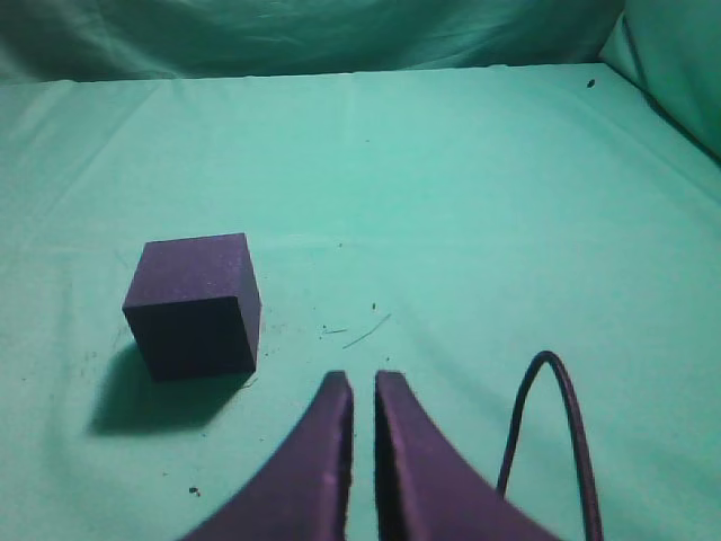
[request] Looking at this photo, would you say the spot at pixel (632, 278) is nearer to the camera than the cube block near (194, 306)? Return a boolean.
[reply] False
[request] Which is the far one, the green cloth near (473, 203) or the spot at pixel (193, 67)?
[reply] The spot at pixel (193, 67)
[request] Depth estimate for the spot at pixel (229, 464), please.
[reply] 0.248 m
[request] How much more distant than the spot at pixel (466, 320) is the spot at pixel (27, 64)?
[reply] 0.394 m
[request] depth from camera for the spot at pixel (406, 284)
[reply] 0.343 m
